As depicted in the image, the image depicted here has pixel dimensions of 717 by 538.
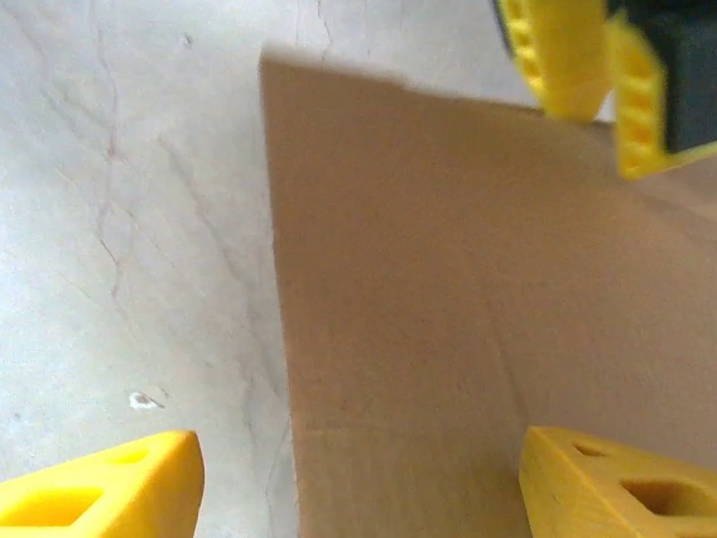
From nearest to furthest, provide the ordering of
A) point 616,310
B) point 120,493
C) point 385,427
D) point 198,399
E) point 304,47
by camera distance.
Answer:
point 120,493 < point 385,427 < point 616,310 < point 198,399 < point 304,47

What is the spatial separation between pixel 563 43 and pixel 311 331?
0.131 m

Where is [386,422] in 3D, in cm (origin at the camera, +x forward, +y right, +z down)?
(10.5, 0.6, 3.2)

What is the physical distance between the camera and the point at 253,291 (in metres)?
0.186

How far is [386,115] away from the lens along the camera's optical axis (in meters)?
0.165

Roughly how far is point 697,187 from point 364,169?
0.424ft

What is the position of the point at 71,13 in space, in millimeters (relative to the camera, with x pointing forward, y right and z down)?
(179, -105, -94)

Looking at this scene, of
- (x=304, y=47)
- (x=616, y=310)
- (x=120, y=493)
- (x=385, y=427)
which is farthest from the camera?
(x=304, y=47)

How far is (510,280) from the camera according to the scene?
0.137m

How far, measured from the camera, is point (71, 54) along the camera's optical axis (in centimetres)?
17.7

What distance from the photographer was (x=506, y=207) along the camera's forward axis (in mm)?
153

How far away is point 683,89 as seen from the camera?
0.372 feet

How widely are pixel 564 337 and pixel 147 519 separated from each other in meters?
0.106

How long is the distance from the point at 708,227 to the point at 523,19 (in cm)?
9.7

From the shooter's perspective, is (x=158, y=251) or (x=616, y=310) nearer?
(x=616, y=310)

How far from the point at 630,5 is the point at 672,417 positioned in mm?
100

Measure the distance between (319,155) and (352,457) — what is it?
0.285ft

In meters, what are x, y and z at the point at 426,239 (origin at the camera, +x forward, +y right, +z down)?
(0.138, 0.019, -0.008)

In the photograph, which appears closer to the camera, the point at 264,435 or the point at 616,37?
the point at 616,37

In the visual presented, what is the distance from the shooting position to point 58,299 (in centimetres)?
16.3

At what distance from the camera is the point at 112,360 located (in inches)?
6.54

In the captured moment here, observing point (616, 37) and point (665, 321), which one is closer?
point (616, 37)

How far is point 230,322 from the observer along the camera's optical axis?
182 mm
